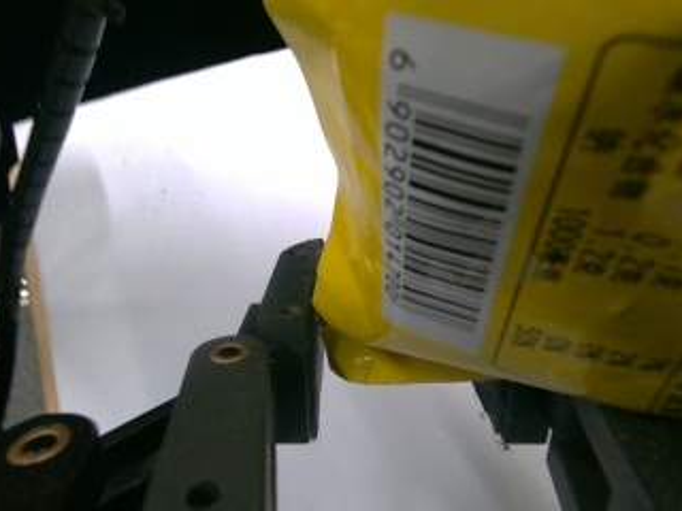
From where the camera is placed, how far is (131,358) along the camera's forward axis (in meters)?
0.199

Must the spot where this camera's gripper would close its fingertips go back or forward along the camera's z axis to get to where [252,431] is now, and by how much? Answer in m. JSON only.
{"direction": "back", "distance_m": 0.055}

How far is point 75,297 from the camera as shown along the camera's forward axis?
0.226 metres

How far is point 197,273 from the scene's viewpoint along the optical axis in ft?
0.749

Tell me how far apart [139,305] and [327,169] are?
0.415ft

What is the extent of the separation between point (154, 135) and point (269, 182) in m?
0.102

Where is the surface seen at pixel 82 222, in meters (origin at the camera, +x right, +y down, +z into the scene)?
(-0.145, -0.018, 0.262)

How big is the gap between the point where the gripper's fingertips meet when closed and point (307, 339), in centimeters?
3.8

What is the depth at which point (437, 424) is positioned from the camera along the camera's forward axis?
0.551ft

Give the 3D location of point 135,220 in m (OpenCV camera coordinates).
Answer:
(-0.114, -0.019, 0.259)

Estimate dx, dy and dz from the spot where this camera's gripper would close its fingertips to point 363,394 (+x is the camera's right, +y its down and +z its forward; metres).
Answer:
(-0.003, 0.045, 0.066)

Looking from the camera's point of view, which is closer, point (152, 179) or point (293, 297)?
point (293, 297)

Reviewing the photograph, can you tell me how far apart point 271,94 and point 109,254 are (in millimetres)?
165

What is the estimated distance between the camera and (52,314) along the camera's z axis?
0.721ft

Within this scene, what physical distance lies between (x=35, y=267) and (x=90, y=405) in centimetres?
9.6

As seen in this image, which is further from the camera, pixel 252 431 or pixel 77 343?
pixel 77 343

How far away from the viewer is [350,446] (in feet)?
0.544

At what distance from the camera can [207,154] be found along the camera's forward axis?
0.966ft

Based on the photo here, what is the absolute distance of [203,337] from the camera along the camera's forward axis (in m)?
0.203

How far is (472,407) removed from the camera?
6.72 inches

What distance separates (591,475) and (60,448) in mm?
72

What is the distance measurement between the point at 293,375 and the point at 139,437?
24 millimetres

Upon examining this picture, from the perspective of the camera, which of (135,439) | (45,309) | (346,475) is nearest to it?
(135,439)

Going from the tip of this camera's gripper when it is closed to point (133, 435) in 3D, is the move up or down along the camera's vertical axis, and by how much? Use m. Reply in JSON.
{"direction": "down", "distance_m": 0.017}

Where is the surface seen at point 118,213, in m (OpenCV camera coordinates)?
(-0.125, -0.023, 0.264)

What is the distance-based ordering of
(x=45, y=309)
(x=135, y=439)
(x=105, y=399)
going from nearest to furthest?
(x=135, y=439) < (x=105, y=399) < (x=45, y=309)
